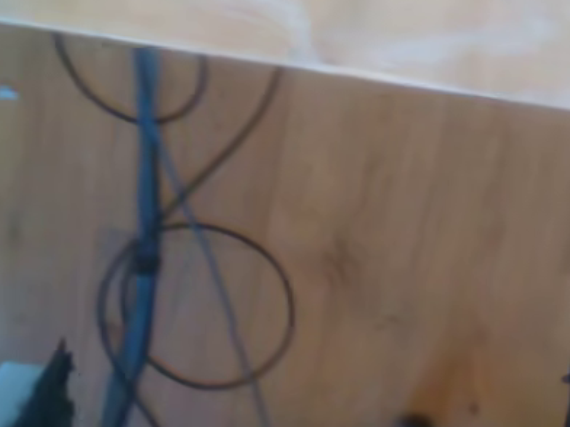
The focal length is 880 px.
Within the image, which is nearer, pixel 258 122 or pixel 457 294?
pixel 258 122

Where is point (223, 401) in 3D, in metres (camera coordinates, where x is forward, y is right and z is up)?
(1.200, -0.081, -0.249)

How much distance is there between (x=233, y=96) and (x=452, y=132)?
10.73 inches

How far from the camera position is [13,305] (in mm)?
1125

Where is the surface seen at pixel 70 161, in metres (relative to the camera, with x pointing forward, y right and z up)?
(1.056, -0.252, 0.061)

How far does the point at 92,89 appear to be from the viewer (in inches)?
40.31

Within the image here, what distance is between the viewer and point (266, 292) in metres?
1.141

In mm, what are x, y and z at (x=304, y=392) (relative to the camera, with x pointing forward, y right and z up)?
(1203, 27, -239)

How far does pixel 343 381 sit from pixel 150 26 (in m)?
0.967

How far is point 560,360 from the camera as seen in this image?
121.3 cm

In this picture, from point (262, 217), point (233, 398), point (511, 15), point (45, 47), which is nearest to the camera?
point (511, 15)

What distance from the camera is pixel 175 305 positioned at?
3.737ft

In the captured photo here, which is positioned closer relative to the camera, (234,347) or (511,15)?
(511,15)

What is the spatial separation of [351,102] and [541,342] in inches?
17.04

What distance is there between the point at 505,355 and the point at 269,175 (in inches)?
16.32

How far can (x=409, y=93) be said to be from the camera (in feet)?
3.455

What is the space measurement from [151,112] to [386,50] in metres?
0.774

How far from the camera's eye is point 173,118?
104.5 cm

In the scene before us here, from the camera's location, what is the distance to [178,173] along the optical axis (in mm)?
1071

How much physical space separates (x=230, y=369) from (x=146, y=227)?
22.9 centimetres

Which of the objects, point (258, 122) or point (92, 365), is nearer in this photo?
point (258, 122)

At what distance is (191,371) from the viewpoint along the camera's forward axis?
1.179 metres

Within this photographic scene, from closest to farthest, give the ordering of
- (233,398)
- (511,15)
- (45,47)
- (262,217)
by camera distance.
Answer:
(511,15) < (45,47) < (262,217) < (233,398)
